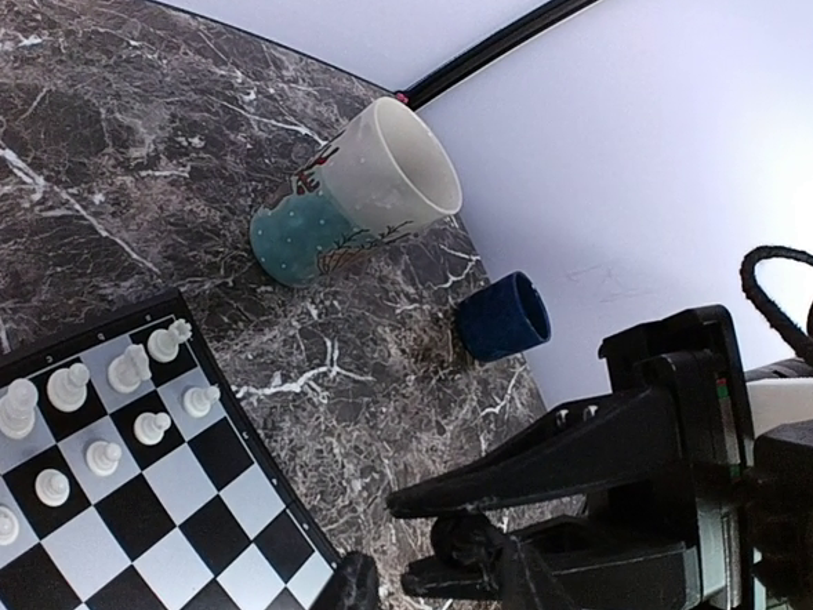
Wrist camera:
Question: Is the dark blue cup leftwards compared to the claw? True or false?
Answer: false

Question: quick check: the board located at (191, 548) left or right of the tool tip
Answer: left

Question: Along the gripper's pointing direction, would the board lie beyond a 4 centimetres advance? True or false?
Answer: true

Question: In the camera's picture, would you move the gripper up or down to point at the board?
Answer: down

Question: Would the dark blue cup remain out ahead of the end effector after it moves 20 centimetres forward? True or false?
Answer: true

